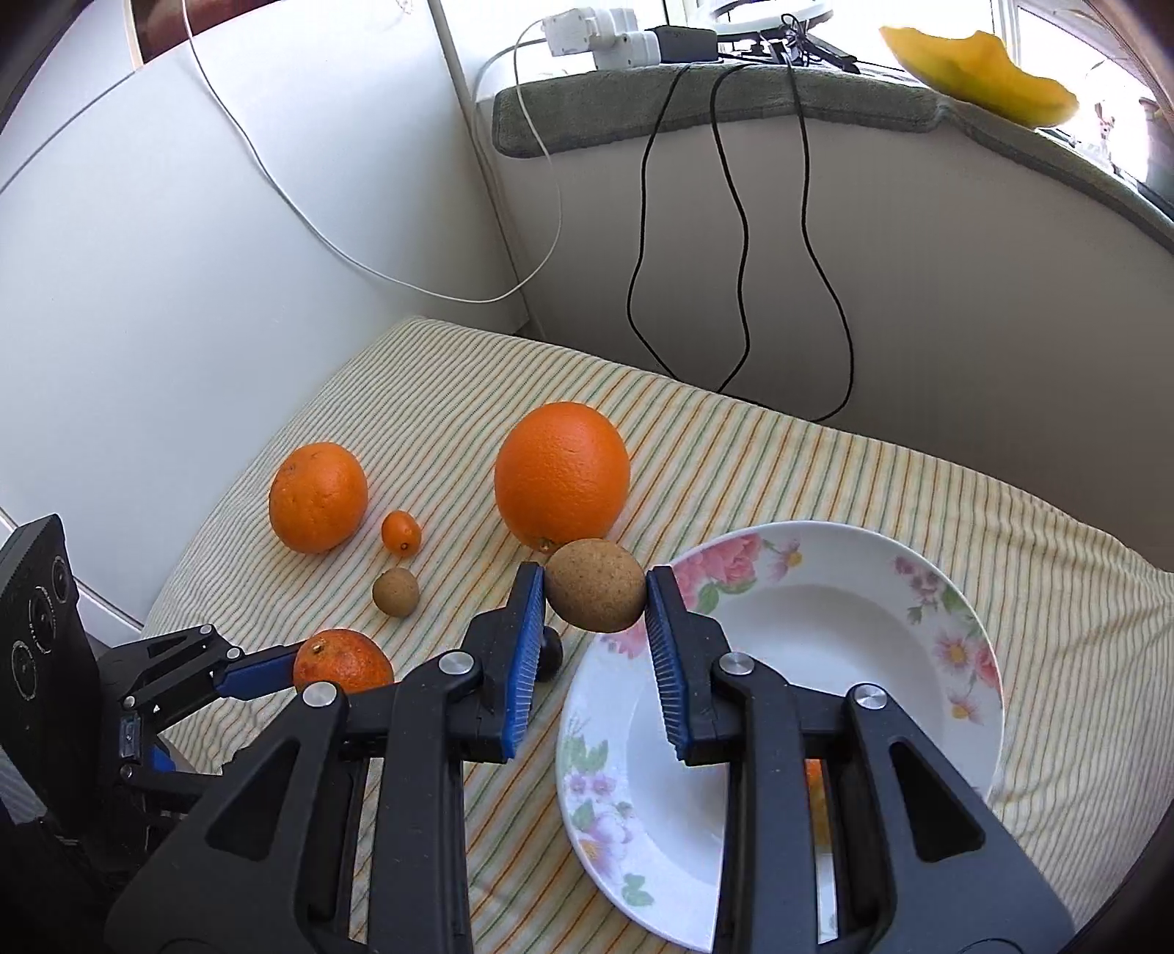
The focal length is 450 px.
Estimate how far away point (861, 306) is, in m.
0.313
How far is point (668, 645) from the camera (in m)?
0.085
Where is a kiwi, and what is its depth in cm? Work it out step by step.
Location: (596, 585)
Edges: (544, 586), (646, 586)
Size in the image = 646 - 544 = 102 px
True size: about 2.5 cm
Distance from the camera = focal length * true size / size in the image = 450 * 2.5 / 102 = 11.0 cm
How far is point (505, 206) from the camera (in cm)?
45.4
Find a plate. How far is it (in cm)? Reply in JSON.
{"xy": [947, 610], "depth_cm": 13.3}
